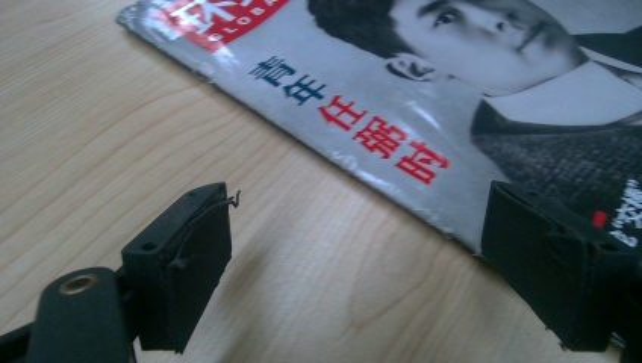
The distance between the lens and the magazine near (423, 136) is 5.3 inches.
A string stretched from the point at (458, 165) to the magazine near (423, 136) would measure 0.7 inches.
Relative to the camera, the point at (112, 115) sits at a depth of 5.8 inches.
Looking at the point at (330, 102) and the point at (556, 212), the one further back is the point at (330, 102).
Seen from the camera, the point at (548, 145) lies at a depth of 5.2 inches.
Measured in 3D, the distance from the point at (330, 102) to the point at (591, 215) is 4.2 inches.
